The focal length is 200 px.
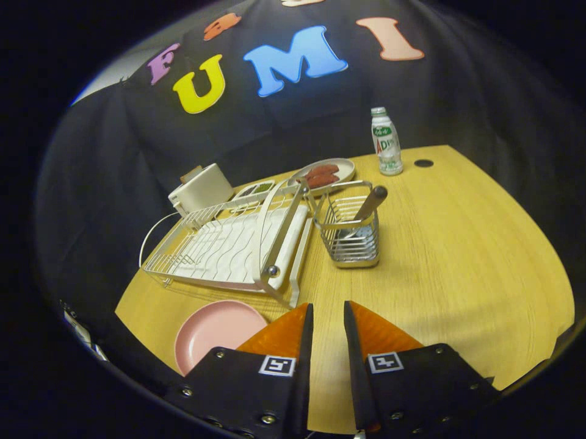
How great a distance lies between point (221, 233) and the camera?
52.0 cm

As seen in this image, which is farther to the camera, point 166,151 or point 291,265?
point 166,151

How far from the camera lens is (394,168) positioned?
43.0cm

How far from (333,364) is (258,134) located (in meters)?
0.799

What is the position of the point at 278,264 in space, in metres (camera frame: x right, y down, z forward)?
(-0.025, 0.082, 0.311)

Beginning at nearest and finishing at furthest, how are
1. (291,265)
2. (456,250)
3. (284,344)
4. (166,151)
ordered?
(284,344) < (456,250) < (291,265) < (166,151)

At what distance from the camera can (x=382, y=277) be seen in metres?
0.227

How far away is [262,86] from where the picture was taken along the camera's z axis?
0.563 meters

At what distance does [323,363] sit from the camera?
0.529 ft

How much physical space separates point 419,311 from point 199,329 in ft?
1.052

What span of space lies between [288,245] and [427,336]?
0.270 metres

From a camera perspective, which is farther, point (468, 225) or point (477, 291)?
point (468, 225)

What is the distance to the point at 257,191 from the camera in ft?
2.174

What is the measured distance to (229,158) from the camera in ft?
2.669

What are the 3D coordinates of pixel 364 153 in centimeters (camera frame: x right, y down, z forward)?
(24.6, -27.5, 64.4)

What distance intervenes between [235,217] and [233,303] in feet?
1.193

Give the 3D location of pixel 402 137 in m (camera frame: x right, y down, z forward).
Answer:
(0.360, -0.332, 0.557)

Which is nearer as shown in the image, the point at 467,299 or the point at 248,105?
the point at 467,299

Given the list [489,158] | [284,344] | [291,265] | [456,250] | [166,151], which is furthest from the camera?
[166,151]

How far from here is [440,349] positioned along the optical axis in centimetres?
5.0

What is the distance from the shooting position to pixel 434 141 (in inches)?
20.49

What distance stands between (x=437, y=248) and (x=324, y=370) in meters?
0.233

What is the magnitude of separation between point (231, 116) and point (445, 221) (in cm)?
80.6
